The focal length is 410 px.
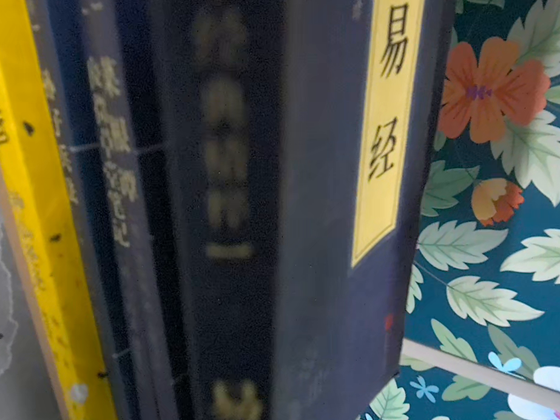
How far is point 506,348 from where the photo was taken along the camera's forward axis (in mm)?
386

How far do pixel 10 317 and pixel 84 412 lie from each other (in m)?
0.049

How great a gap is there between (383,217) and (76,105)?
0.301 feet

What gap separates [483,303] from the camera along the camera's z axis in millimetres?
381

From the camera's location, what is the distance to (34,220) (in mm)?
81

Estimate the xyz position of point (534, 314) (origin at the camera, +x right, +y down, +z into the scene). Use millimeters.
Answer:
(205, 81, 363)

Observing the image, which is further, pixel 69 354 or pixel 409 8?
pixel 409 8

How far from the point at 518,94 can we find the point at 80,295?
0.318 m

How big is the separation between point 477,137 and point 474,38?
66 millimetres

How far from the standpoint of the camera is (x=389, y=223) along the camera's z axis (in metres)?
0.135

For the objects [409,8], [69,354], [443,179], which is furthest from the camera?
[443,179]

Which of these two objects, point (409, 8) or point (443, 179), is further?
point (443, 179)

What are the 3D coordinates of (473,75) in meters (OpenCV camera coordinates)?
(0.135, -0.089, 0.316)

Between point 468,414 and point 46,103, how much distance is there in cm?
47.3

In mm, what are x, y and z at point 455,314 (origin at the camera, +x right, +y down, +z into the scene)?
(158, 90, 396)

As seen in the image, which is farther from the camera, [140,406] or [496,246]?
[496,246]

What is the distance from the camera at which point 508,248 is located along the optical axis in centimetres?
35.4

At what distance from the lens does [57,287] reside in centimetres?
8.6

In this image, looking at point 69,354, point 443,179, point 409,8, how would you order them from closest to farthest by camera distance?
point 69,354 < point 409,8 < point 443,179

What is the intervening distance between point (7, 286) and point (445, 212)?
33.1 centimetres

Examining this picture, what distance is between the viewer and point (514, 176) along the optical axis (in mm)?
331

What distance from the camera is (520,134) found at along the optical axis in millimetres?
319

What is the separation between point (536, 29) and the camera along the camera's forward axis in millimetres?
293
